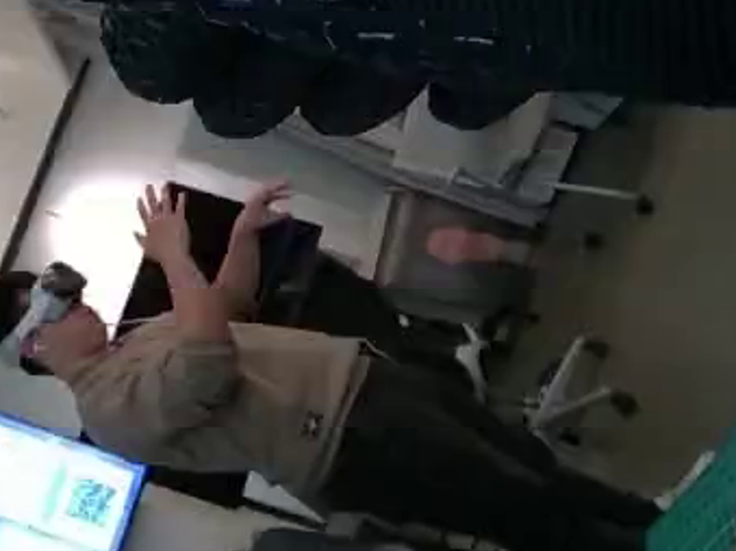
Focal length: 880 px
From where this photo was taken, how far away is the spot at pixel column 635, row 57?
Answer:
0.07 meters from the camera.
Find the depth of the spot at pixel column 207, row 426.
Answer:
The spot at pixel column 207, row 426 sits about 1.46 meters away.
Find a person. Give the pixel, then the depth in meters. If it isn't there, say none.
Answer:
column 226, row 393, 1.43 meters
